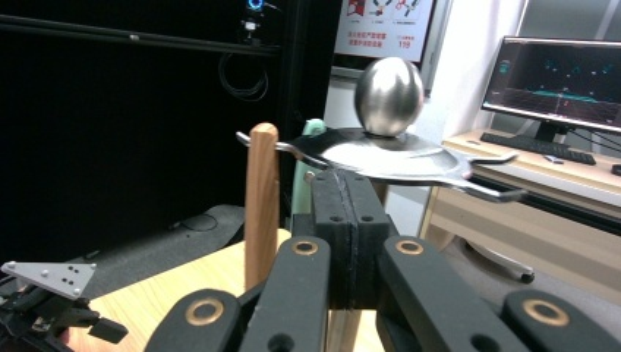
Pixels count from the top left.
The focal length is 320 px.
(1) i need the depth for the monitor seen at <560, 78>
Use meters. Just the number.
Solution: 1.41
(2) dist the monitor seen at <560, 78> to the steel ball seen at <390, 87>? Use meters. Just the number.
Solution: 1.71
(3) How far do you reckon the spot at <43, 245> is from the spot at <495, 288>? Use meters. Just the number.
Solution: 2.09
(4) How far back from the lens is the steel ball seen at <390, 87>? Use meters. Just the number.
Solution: 0.14
